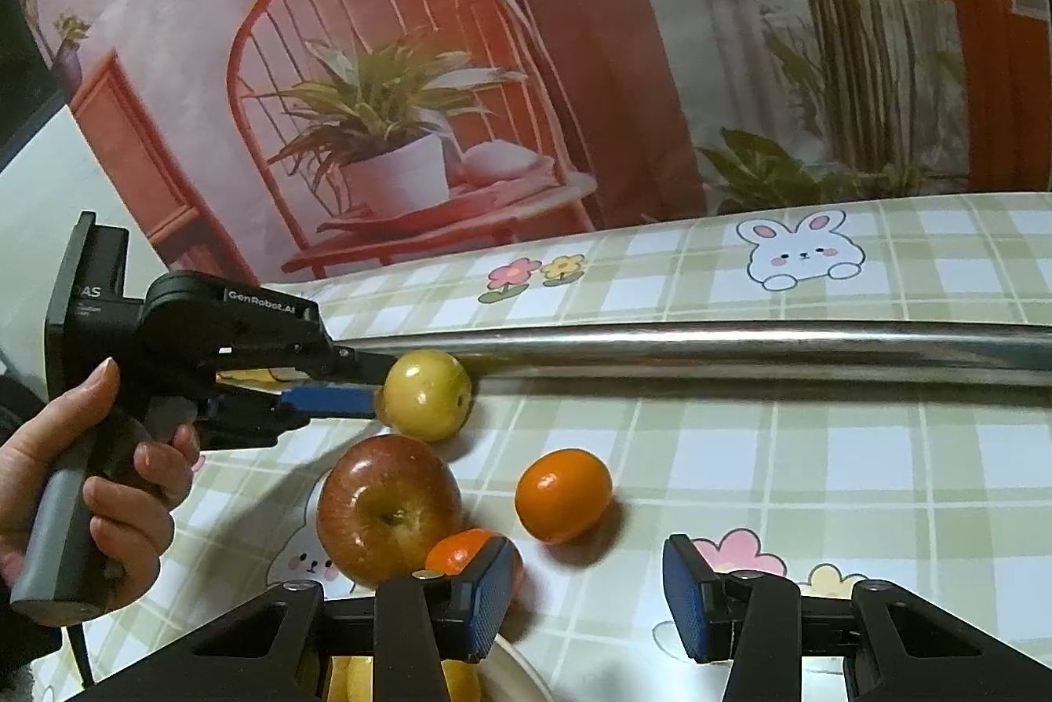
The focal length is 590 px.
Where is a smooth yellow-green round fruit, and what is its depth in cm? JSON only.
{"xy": [425, 395], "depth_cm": 29.2}
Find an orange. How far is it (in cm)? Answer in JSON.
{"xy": [565, 491], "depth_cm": 22.7}
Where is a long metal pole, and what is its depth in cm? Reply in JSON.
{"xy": [813, 349], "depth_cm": 24.2}
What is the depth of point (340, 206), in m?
0.68
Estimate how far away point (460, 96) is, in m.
0.54
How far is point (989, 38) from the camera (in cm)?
36.8
